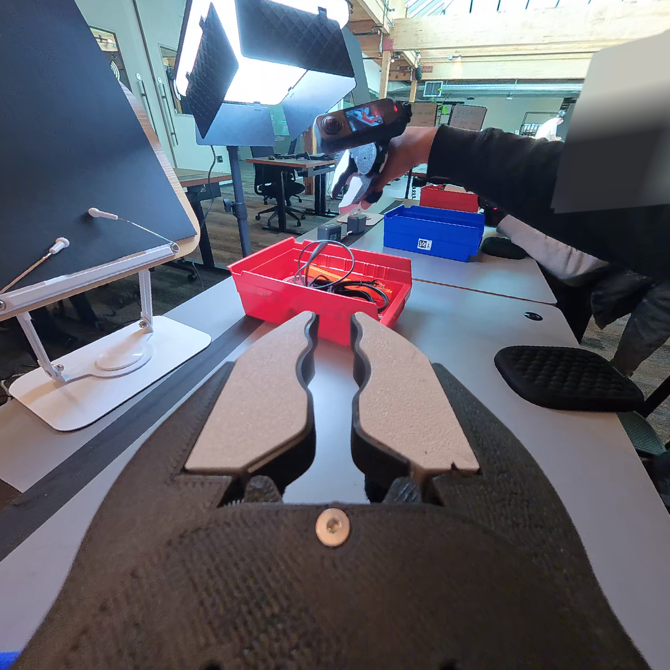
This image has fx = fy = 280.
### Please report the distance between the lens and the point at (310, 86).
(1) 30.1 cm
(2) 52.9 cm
(2) 52.9 cm

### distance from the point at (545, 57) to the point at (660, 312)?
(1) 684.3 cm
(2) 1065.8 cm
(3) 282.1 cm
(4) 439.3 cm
(1) 684.3 cm

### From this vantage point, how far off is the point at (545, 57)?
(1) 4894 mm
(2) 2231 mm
(1) 4894 mm

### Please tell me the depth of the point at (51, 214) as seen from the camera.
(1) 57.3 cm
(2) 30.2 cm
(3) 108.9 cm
(2) 30.2 cm

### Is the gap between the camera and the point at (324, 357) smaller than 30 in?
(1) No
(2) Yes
(2) Yes

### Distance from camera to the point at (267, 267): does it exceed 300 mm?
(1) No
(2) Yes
(2) Yes

